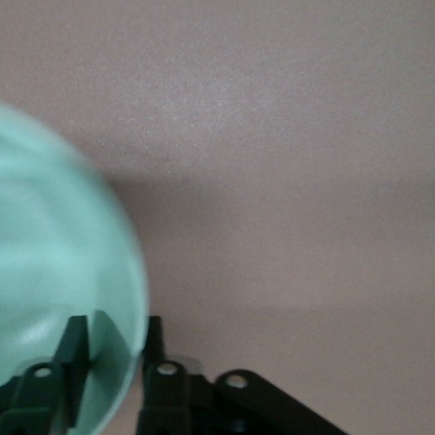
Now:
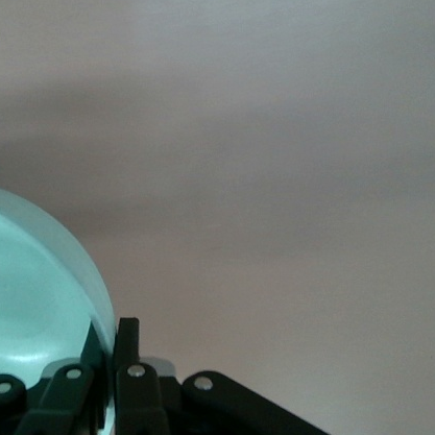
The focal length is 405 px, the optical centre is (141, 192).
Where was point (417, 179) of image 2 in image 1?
[184, 316]
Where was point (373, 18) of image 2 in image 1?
[95, 1]
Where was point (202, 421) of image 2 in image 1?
on the gripper
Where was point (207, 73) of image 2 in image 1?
out of view
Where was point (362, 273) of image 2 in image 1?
out of view
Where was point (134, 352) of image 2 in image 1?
on the gripper
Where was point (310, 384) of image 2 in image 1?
out of view
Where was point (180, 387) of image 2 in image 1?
on the gripper
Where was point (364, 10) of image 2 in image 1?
out of view
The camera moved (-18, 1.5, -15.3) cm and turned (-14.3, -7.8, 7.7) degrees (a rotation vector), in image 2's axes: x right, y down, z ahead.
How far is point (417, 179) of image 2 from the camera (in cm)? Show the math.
Same point in image 1: (184, 316)
Lens distortion: small
Corrected for the turn = (184, 316) rotated by (14.3, 7.8, -7.7) degrees = (247, 203)
Disparity in x = 247 - 417 = -170 px
Pixels from centre = 247 - 141 = 106 px
Depth = (focal length * move right - pixels from centre * move ahead) / disparity = (405 * (-18) - 106 * (-15.3)) / (-170) = (-7290 - (-1621.8)) / (-170) = -5668.2 / (-170) = 33.3 cm
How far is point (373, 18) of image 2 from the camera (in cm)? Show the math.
Same point in image 1: (95, 1)
Lens distortion: small
Corrected for the turn = (95, 1) rotated by (14.3, 7.8, -7.7) degrees = (111, -133)
Disparity in x = 111 - 373 = -262 px
Pixels from centre = 111 - 141 = -30 px
Depth = (focal length * move right - pixels from centre * move ahead) / disparity = (405 * (-18) - (-30) * (-15.3)) / (-262) = (-7290 - 459) / (-262) = -7749 / (-262) = 29.6 cm
